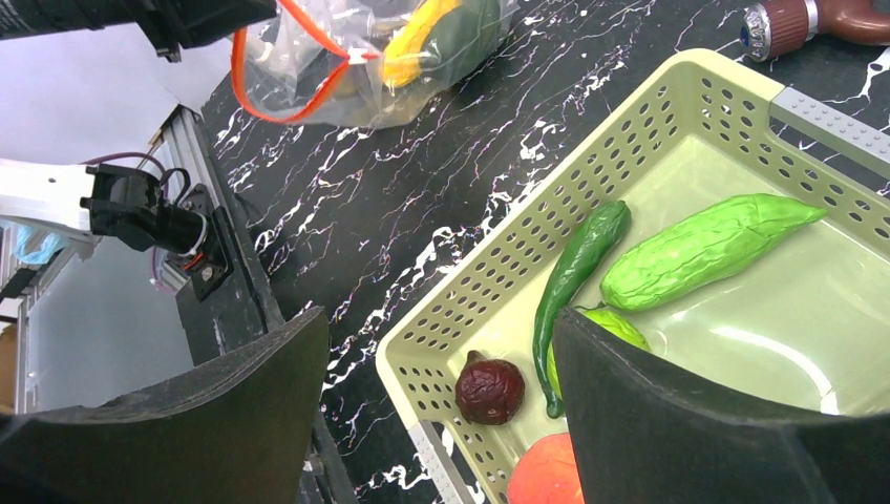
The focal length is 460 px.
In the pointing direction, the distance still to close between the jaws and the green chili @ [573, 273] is 11.9 cm.
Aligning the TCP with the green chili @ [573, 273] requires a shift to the right.
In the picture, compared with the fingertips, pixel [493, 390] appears lower.
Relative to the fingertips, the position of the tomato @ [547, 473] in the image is lower.
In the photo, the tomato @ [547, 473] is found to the right of the gripper.
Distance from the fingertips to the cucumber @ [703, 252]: 20.2 cm.
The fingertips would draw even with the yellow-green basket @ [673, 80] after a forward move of 18.6 cm.
